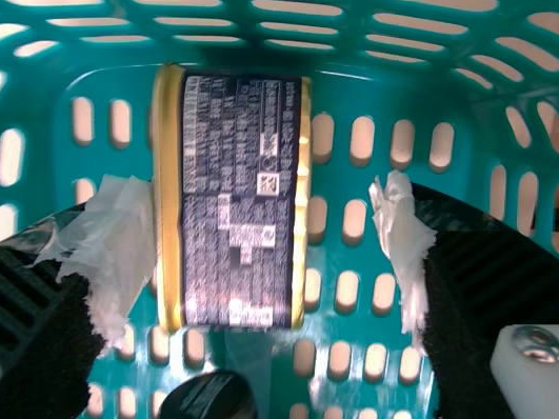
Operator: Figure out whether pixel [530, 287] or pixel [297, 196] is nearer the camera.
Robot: pixel [530, 287]
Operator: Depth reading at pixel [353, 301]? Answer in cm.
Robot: 19.4
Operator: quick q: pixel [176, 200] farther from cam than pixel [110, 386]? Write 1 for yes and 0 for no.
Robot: 0
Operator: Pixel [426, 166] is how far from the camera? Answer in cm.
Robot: 17.5
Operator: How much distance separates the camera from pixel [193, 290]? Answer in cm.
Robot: 14.3
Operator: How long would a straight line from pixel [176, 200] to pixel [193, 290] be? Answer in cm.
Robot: 3.1
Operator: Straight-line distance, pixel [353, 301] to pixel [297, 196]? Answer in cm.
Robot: 8.1
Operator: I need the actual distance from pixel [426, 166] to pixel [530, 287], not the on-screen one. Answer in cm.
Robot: 10.2
